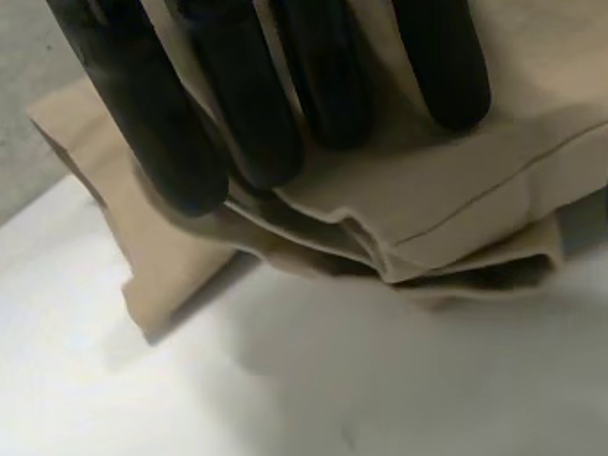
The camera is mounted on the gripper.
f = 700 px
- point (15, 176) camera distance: 61 centimeters.
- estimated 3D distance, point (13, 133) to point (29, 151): 2 centimeters.
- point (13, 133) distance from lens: 60 centimeters.
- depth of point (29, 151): 61 centimeters.
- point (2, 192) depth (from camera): 61 centimeters.
